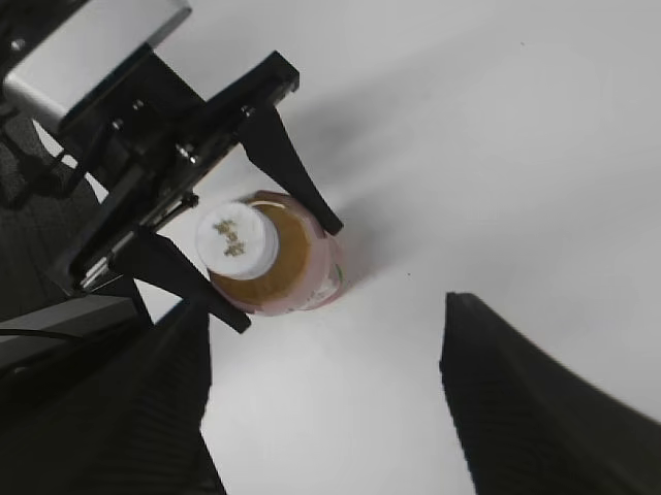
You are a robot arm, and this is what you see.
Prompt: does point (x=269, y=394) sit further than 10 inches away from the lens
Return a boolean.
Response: True

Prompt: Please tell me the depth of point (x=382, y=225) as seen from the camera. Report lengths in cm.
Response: Roughly 42.7 centimetres.

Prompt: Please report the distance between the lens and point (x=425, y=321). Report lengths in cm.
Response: Roughly 40.9 centimetres.

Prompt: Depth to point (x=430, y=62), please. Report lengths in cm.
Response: Roughly 44.8 centimetres.

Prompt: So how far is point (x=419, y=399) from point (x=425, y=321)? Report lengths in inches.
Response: Roughly 2.4 inches.

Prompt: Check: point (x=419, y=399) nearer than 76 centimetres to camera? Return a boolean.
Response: True

